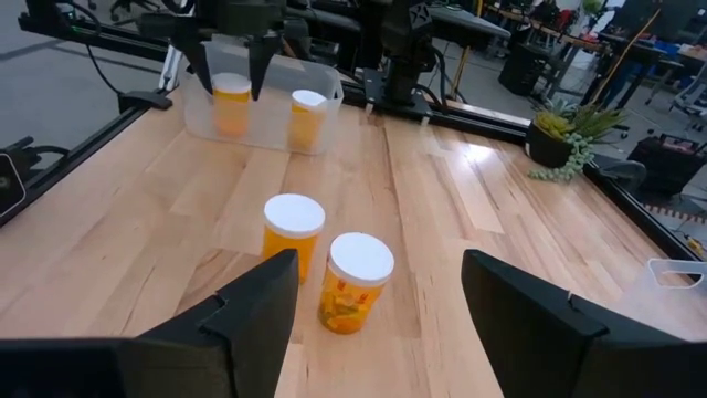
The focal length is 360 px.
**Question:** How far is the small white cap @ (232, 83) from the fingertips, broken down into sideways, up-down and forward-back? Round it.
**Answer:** Left by 0.15 meters, up by 0.04 meters and forward by 0.36 meters

